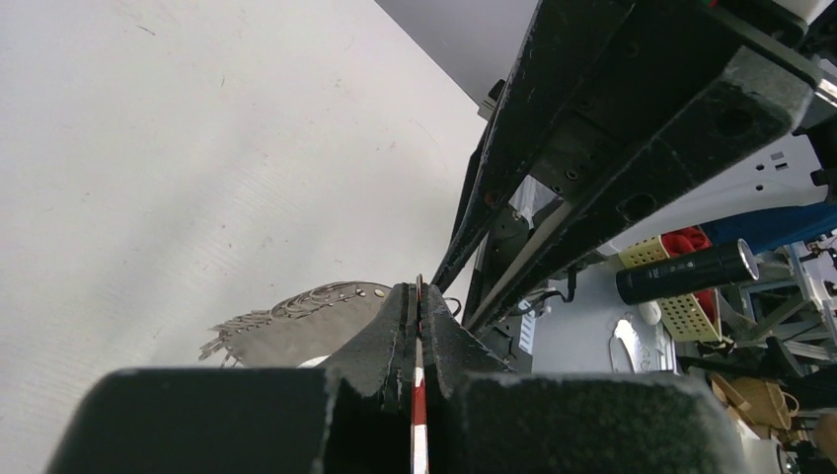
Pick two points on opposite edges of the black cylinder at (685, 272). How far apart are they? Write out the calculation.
Physical size ≈ 6.5 cm
Endpoints: (682, 255), (690, 293)
Size in the image = √((690 - 682)² + (293 - 255)²) = 39 px
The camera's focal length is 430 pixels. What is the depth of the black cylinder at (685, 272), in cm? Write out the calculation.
Distance = focal length × physical size / size in the image = 430 × 6.5 / 39 = 71.7 cm
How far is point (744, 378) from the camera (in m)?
3.11
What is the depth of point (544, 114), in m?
0.13
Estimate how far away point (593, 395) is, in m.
0.03
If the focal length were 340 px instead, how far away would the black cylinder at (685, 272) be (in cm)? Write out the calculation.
Distance = focal length × physical size / size in the image = 340 × 6.5 / 39 = 56.7 cm
